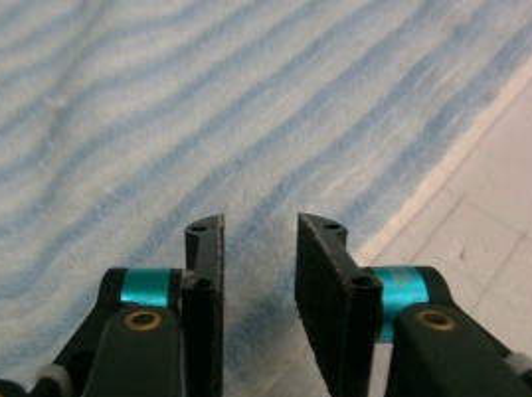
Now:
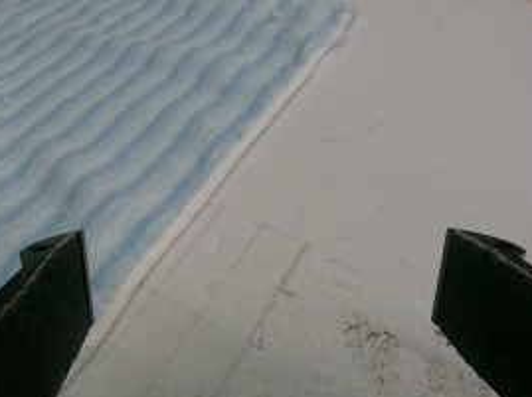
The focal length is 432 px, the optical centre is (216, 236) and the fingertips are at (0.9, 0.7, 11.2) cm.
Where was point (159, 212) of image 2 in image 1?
[382, 188]
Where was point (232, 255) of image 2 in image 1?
[483, 271]
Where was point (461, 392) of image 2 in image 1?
out of view
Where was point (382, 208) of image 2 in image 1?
out of view
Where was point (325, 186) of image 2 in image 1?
out of view
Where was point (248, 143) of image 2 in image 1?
[497, 112]
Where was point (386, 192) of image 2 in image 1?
out of view
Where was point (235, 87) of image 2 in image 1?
[474, 28]
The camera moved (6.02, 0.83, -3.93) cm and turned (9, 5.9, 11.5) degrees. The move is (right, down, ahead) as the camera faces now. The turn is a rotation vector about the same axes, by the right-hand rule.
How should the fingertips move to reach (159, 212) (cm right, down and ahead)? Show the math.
In image 1: (382, 188)
Lens distortion: small
Without the rotation = (382, 188) rotated by (-9, -5.9, -11.5) degrees = (326, 230)
Shift in x = 326 - 159 = 167 px
Pixels from centre = 326 - 216 = 110 px
Depth = (focal length * move right - pixels from centre * move ahead) / shift = (432 * 6.02 - 110 * (-3.93)) / 167 = (2600.64 - (-432.3)) / 167 = 3032.94 / 167 = 18.2 cm
Right of the camera = (x - centre x) * depth / focal length = (159 - 216) * 18.2 / 432 = -2.4 cm
Down from the camera = (y - centre y) * depth / focal length = (212 - 236) * 18.2 / 432 = -1.0 cm
Offset = (right, down, depth) - fingertips = (-2.4, -1.0, 18.2) - (0.9, 0.7, 11.2) = (-3.3, -1.7, 7.0) cm
Between the fingers? no
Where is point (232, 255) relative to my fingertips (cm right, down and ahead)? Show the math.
In image 1: (483, 271)
Lens distortion: small
Without the rotation = (483, 271) rotated by (-9, -5.9, -11.5) degrees = (437, 288)
Shift in x = 437 - 232 = 205 px
Pixels from centre = 437 - 216 = 221 px
Depth = (focal length * move right - pixels from centre * move ahead) / shift = (432 * 6.02 - 221 * (-3.93)) / 205 = (2600.64 - (-868.53)) / 205 = 3469.17 / 205 = 16.9 cm
Right of the camera = (x - centre x) * depth / focal length = (232 - 216) * 16.9 / 432 = 0.6 cm
Down from the camera = (y - centre y) * depth / focal length = (255 - 236) * 16.9 / 432 = 0.7 cm
Offset = (right, down, depth) - fingertips = (0.6, 0.7, 16.9) - (0.9, 0.7, 11.2) = (-0.3, 0.0, 5.7) cm
Between the fingers? no
